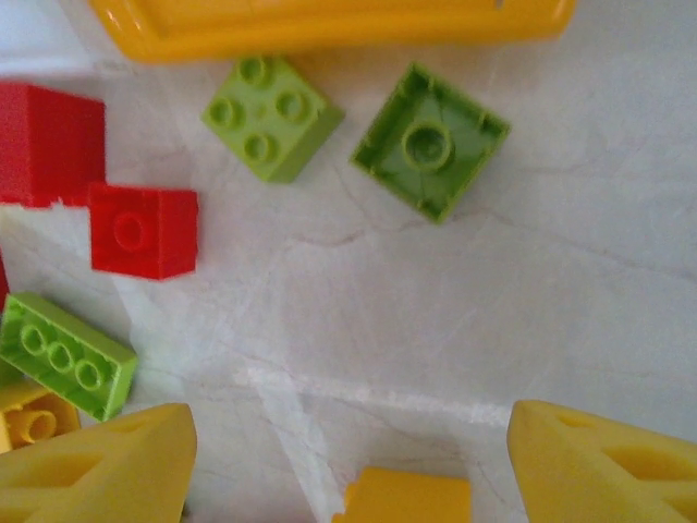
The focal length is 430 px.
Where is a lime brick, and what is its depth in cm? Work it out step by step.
Position in the image: (270, 116)
Opposite edges: (227, 78), (312, 155)
Size in pixels = sqrt((312 - 227)^2 + (155 - 78)^2) = 115 px
Actual size: about 3.5 cm
Depth = focal length * actual size / size in pixels = 430 * 3.5 / 115 = 13.1 cm
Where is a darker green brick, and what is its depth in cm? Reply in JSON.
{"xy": [429, 140], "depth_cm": 12.1}
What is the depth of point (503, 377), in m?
0.139
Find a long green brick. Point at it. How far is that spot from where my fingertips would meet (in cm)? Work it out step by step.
Where the fingertips would meet: at (350, 424), depth: about 9.3 cm
Long green brick: at (65, 354), depth: about 18.4 cm
Forward = object depth - fingertip depth = 18.4 - 9.3 = 9.1 cm
Right of the fingertips: about -12.2 cm
Down from the fingertips: about 0.5 cm
Distance = sqrt(forward^2 + right^2 + down^2) = sqrt(9.1^2 + (-12.2)^2 + 0.5^2) = 15.2 cm
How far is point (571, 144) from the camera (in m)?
0.123
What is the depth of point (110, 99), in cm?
16.9
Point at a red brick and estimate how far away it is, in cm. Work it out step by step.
Position in the image: (143, 230)
Opposite edges: (138, 277), (145, 188)
Size in pixels = sqrt((145 - 138)^2 + (277 - 188)^2) = 89 px
Actual size: about 3.1 cm
Depth = focal length * actual size / size in pixels = 430 * 3.1 / 89 = 15.0 cm
